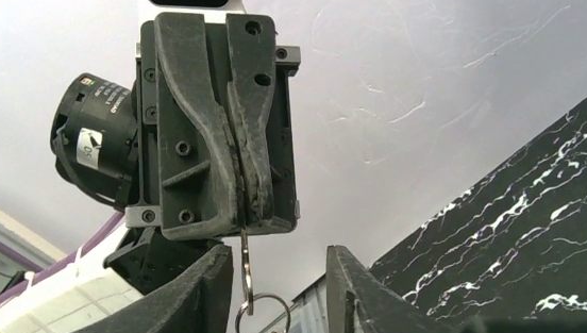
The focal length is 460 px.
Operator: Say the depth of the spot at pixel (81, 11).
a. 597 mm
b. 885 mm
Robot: a.
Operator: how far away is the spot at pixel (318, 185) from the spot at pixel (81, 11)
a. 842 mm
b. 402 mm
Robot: b.
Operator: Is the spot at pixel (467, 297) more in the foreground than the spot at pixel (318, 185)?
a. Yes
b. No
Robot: a.
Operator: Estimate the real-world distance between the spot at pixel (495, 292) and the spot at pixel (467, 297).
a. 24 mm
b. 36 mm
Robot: b.
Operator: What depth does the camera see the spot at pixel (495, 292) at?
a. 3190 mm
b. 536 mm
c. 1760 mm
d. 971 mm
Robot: b.
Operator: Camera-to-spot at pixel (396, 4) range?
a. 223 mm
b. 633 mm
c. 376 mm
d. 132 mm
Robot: b.
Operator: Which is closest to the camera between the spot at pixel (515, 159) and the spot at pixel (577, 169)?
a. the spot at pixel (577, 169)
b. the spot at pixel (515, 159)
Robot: a.
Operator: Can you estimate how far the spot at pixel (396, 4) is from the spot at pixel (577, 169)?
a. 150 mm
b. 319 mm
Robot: b.
